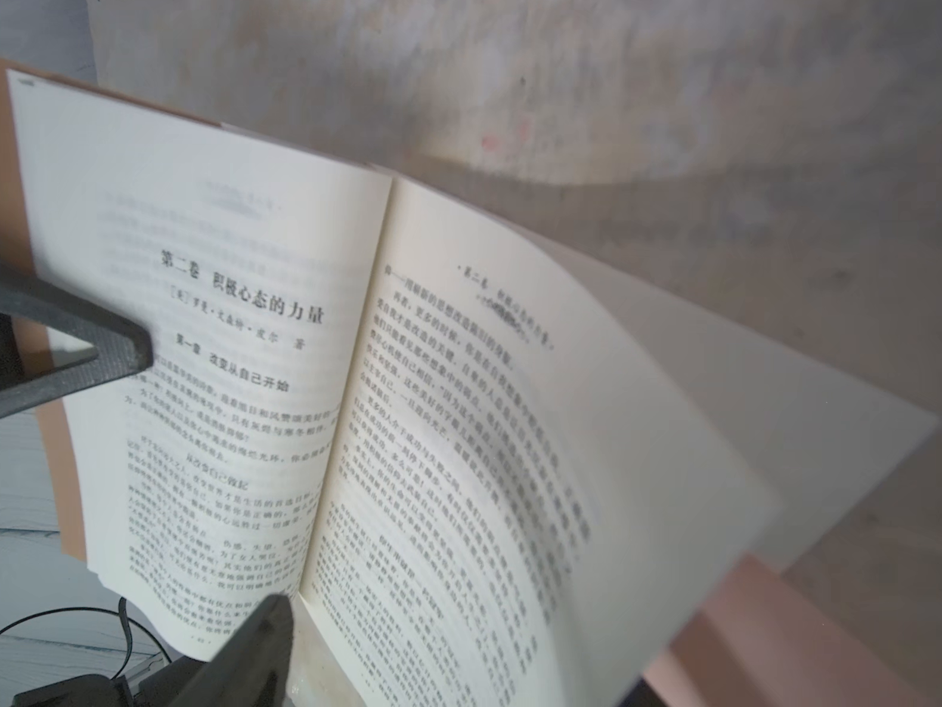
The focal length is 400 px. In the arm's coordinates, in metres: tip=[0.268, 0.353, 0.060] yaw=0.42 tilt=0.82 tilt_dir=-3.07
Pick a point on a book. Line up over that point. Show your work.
Book: pixel (399, 437)
Where the gripper would land: (505, 525)
Error right in the image ~ -0.042 m
Error up in the image ~ 0.016 m
Image right, in the arm's axes = (cos(yaw), sin(yaw)) = (cos(0.42), sin(0.42)) = (0.913, 0.408)
Image up, in the arm's axes = (-sin(yaw), cos(yaw)) = (-0.408, 0.913)
Move = error right * image right + error up * image up = -0.042 * (0.913, 0.408) + 0.016 * (-0.408, 0.913) = (-0.045, -0.003) m
Goal = tip + move = (0.268, 0.353) + (-0.045, -0.003) = (0.223, 0.350) m
Length of the move = sqrt((-0.045)**2 + (-0.003)**2) = 0.045 m
Lined up before moving (within 0.02 m)? 0.045 >= 0.02, so no
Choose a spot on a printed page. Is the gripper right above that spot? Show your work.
Printed page: pixel (212, 231)
Where the gripper would land: (505, 525)
Error right in the image ~ -0.077 m
Error up in the image ~ 0.080 m
Image right, in the arm's axes = (cos(yaw), sin(yaw)) = (cos(0.42), sin(0.42)) = (0.913, 0.408)
Image up, in the arm's axes = (-sin(yaw), cos(yaw)) = (-0.408, 0.913)
Move = error right * image right + error up * image up = -0.077 * (0.913, 0.408) + 0.080 * (-0.408, 0.913) = (-0.103, 0.042) m
Goal = tip + move = (0.268, 0.353) + (-0.103, 0.042) = (0.165, 0.395) m
Length of the move = sqrt((-0.103)**2 + 0.042**2) = 0.111 m
Lined up (within 0.02 m)? 0.111 >= 0.02, so no
